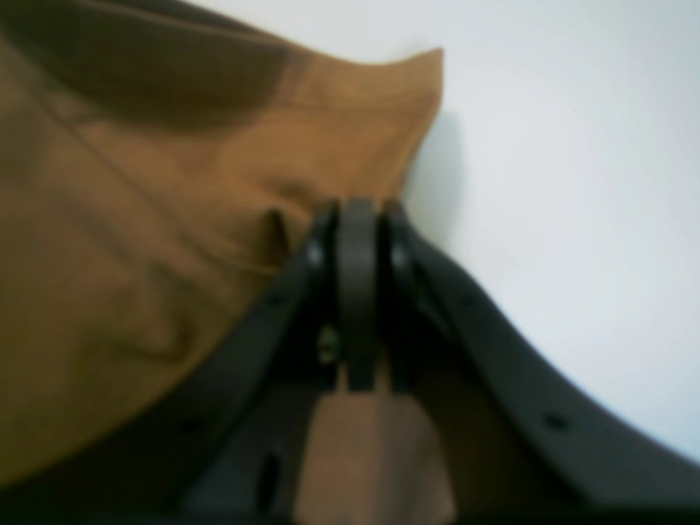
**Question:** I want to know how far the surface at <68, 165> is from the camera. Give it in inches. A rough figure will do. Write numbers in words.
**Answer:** Five inches

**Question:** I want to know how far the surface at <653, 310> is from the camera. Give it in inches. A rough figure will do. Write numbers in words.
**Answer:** Seven inches

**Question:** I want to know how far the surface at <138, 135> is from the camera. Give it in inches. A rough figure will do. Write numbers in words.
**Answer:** Six inches

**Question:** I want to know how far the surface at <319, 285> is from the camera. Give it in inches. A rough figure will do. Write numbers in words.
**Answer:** Four inches

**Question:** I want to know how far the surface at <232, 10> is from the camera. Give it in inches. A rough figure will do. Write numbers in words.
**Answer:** Six inches

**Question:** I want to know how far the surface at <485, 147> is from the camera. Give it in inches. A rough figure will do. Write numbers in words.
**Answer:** Six inches

